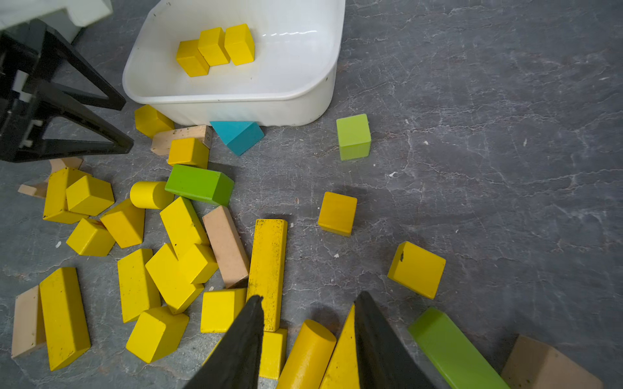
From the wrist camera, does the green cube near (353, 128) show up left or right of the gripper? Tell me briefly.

Right, I think.

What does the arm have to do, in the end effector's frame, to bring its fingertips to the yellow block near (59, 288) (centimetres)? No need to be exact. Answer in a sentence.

Using the gripper's own axes, the move from the fingertips to the yellow block near (59, 288) is 27 centimeters to the left, 11 centimeters down and 10 centimeters forward.

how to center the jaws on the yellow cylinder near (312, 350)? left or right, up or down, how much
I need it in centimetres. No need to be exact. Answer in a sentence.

Jog 0 centimeters to the right and 9 centimeters down.

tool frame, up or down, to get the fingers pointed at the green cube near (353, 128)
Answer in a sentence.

In gripper coordinates, pointing straight at the green cube near (353, 128) requires the gripper to move up.

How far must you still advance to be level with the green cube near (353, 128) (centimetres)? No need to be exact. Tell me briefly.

The green cube near (353, 128): 15 centimeters.

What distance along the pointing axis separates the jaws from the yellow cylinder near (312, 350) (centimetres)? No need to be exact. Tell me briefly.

Something like 4 centimeters.

